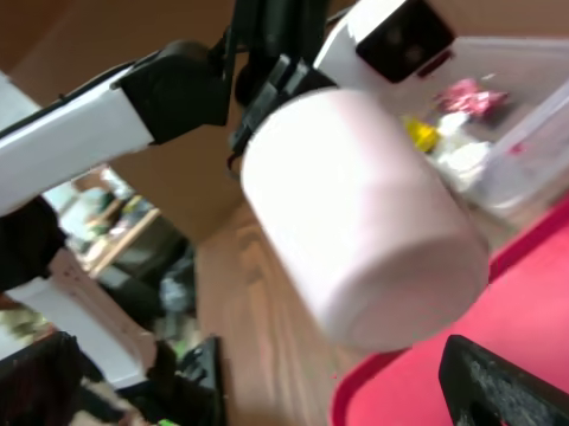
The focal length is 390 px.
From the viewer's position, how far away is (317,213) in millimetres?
127

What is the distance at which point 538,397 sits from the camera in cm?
6.7

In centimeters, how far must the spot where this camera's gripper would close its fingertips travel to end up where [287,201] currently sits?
5.6

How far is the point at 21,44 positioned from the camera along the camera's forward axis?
0.804 m

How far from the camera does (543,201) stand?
0.441 metres

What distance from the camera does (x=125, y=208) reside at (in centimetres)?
234.9

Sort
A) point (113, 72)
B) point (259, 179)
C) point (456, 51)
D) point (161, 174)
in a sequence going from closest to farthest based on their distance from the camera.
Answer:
point (259, 179) → point (113, 72) → point (456, 51) → point (161, 174)

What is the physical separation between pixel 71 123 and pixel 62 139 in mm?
17

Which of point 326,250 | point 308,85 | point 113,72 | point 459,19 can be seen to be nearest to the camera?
point 326,250

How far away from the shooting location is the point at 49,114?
0.960 feet

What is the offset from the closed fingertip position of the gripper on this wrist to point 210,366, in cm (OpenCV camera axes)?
(-11.6, 22.0, 53.5)

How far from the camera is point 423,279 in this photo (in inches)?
4.74

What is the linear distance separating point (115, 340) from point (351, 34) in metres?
0.399

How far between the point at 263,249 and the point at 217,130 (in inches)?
13.11

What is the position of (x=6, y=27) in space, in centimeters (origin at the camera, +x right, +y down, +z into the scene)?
(-60.3, -40.3, 78.3)

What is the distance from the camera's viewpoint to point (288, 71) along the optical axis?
214 mm

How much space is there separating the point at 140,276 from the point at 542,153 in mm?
2382

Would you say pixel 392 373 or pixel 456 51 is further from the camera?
pixel 456 51

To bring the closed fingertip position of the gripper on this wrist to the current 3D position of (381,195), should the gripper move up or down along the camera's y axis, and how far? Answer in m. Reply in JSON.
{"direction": "up", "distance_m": 0.040}

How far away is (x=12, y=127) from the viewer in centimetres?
31.1

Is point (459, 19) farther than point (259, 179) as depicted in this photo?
Yes

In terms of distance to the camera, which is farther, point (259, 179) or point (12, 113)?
point (12, 113)

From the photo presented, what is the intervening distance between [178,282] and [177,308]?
17.1 cm

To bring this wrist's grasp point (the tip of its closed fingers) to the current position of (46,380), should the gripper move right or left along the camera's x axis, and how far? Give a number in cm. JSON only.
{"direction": "left", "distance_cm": 4.3}

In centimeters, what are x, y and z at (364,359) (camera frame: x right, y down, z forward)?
(9.5, 17.6, 46.8)

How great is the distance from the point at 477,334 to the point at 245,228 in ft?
1.951

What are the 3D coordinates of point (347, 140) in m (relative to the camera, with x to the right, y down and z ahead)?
(0.022, -0.026, 0.140)
